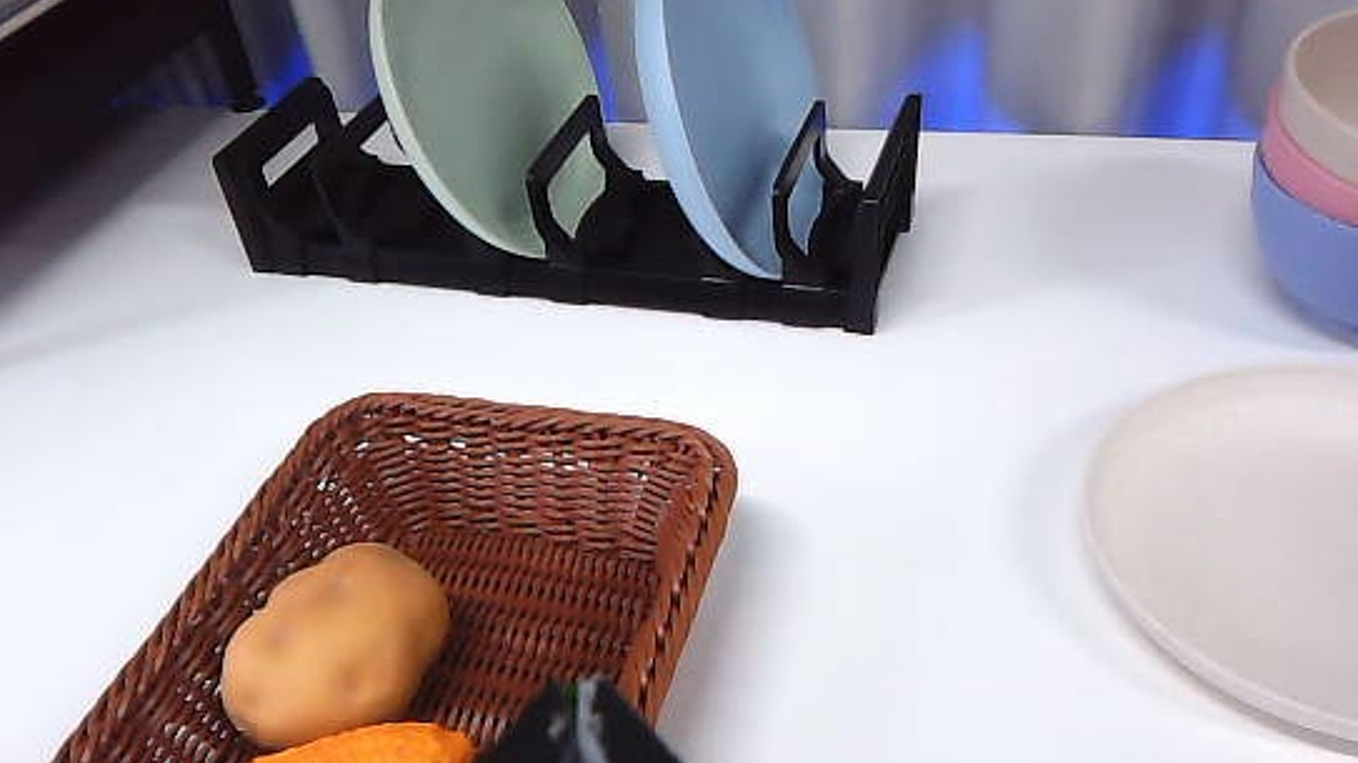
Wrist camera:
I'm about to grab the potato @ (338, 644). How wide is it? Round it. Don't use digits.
eight centimetres
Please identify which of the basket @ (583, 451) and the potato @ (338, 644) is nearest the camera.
the potato
